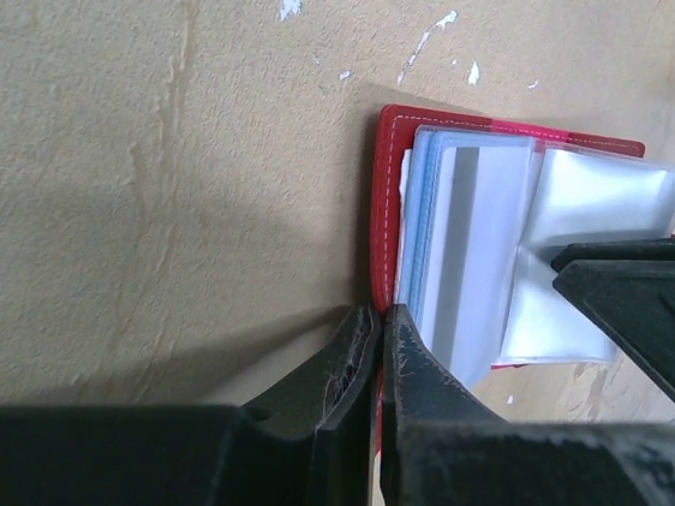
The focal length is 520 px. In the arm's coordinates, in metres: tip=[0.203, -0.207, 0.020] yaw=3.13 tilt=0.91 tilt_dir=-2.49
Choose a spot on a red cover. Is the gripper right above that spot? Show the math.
Red cover: pixel (400, 121)
Where the gripper would land: (352, 301)
Offset right in the picture ≈ 0.010 m
Offset up in the picture ≈ 0.054 m
Picture right, in the arm's axes = (cos(yaw), sin(yaw)) = (cos(3.13), sin(3.13)) = (-1.000, 0.012)
Picture up, in the arm's axes = (-sin(yaw), cos(yaw)) = (-0.012, -1.000)
Move = offset right × picture right + offset up × picture up = 0.010 × (-1.000, 0.012) + 0.054 × (-0.012, -1.000) = (-0.011, -0.054) m
Goal = tip + move = (0.203, -0.207) + (-0.011, -0.054) = (0.192, -0.261) m
Length of the move = √((-0.011)² + (-0.054)²) = 0.055 m
Lined up (within 0.02 m)? 0.055 ≥ 0.02, so no
